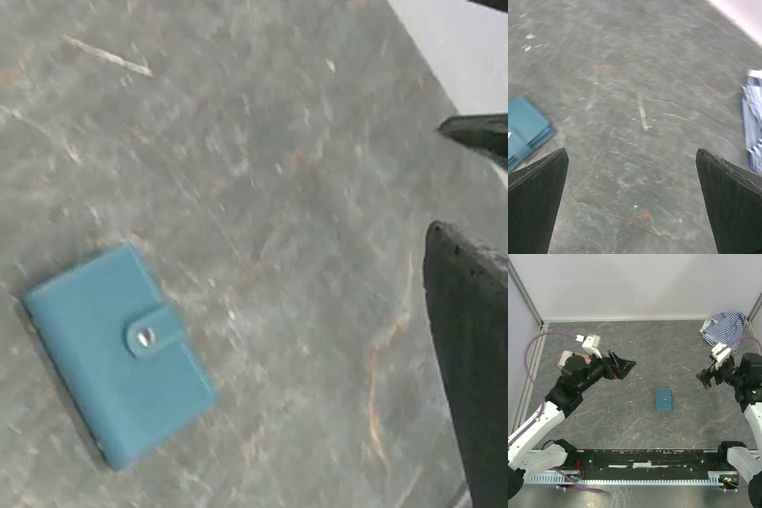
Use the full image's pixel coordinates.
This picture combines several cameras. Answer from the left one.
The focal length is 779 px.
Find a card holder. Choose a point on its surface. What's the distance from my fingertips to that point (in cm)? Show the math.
Where the fingertips would meet: at (195, 241), depth ≈ 14.9 cm
Card holder: at (121, 352), depth ≈ 42.5 cm
Forward = object depth - fingertip depth = 42.5 - 14.9 = 27.6 cm
Right of the fingertips ≈ -4.5 cm
Down from the fingertips ≈ 9.5 cm
Straight-line distance = √(forward² + right² + down²) = √(27.6² + (-4.5)² + 9.5²) = 29.5 cm
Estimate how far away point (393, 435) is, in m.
0.542
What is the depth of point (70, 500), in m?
0.396
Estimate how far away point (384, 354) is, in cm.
57.3
